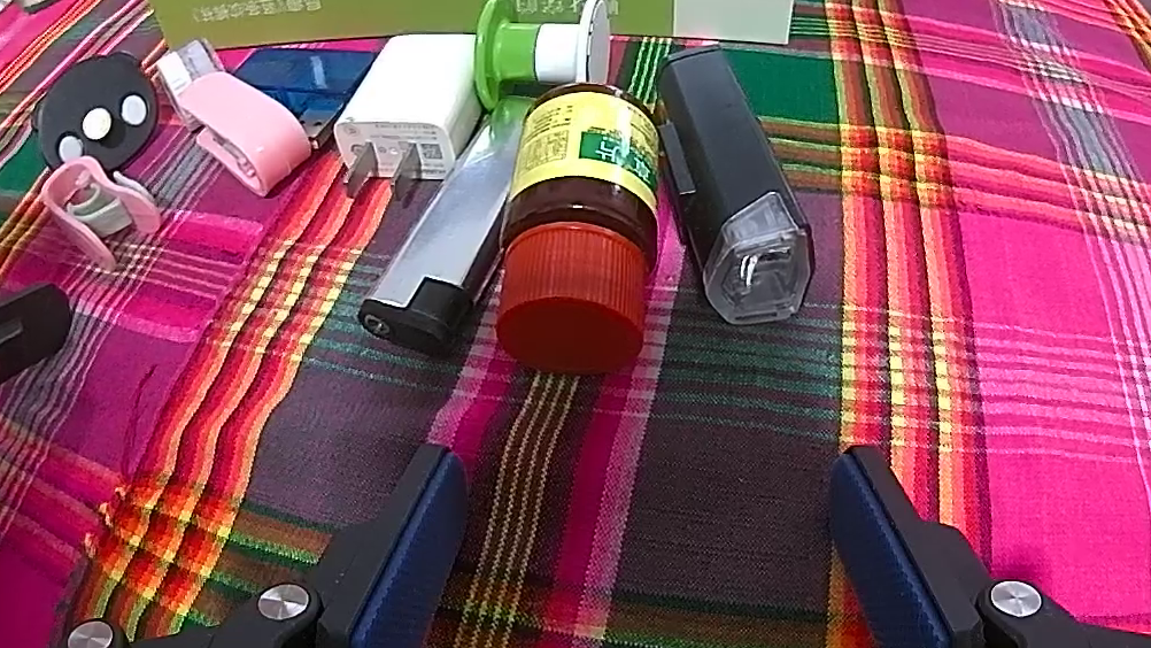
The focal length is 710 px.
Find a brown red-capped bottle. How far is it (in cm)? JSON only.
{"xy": [579, 233], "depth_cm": 12.6}
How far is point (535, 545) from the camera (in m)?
0.116
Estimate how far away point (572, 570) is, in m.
0.113
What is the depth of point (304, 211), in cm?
17.0
